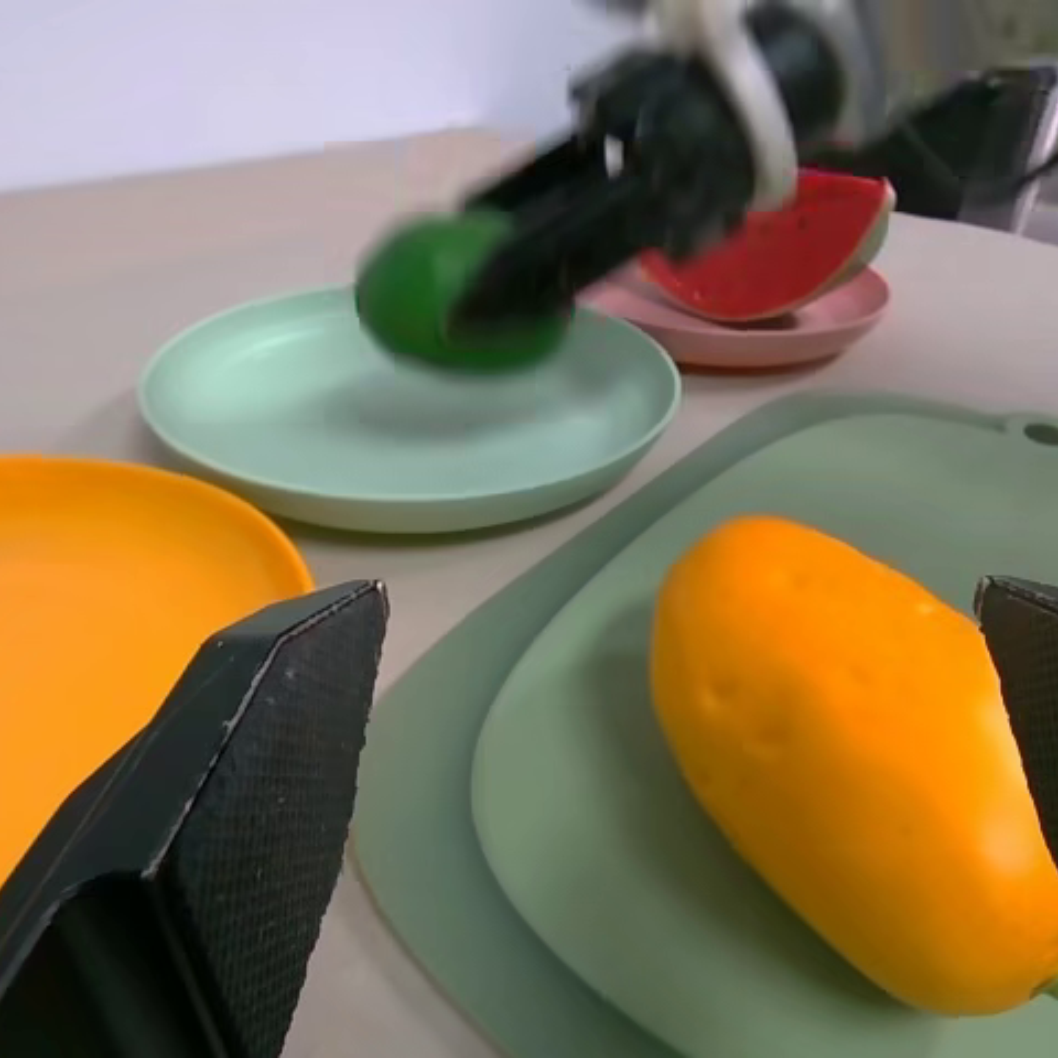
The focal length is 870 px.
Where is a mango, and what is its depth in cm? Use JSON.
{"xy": [860, 761], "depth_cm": 13.5}
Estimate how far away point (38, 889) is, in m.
0.056
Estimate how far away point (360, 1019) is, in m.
0.137
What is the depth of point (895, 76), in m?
0.268
